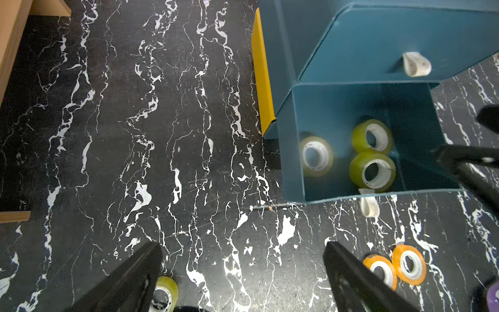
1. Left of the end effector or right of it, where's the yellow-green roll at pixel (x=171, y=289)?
left
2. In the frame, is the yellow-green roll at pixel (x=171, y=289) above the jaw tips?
no
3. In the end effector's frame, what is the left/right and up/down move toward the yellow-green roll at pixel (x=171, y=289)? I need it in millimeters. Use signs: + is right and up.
[-98, -173]
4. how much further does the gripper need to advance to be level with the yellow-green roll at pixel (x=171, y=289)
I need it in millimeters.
70
